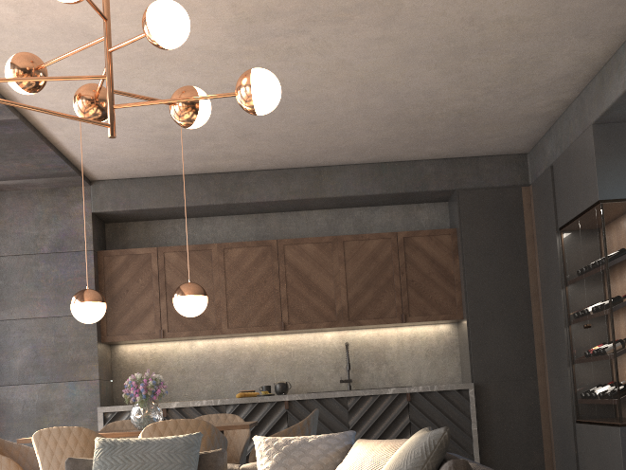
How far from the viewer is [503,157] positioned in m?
7.94

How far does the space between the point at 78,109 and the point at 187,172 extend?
3800 millimetres

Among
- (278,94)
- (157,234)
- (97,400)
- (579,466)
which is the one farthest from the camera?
(157,234)

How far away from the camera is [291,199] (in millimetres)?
7866

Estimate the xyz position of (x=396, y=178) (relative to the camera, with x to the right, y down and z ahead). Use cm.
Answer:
(78, -52, 790)

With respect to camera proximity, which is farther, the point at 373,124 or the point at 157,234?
the point at 157,234

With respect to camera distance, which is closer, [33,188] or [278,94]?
[278,94]

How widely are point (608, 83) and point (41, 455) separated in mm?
4406

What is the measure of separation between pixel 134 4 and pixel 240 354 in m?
4.18

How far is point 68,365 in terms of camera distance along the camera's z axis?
757 centimetres

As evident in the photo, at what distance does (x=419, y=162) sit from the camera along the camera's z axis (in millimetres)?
7927

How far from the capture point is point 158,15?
11.1 ft

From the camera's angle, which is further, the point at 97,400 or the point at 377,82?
the point at 97,400

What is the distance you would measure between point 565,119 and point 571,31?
1542 mm

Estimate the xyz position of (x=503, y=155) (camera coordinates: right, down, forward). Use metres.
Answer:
(1.77, -0.73, 7.94)

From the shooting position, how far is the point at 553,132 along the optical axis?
23.4 feet

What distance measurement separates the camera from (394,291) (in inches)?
309

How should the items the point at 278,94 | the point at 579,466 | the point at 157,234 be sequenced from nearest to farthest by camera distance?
the point at 278,94 < the point at 579,466 < the point at 157,234

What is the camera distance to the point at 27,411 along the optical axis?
24.6 feet

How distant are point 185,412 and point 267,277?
147cm

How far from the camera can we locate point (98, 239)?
7994mm

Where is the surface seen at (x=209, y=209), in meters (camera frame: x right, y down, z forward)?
(-0.98, -0.23, 8.05)

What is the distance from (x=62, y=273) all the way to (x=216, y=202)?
1.57 m
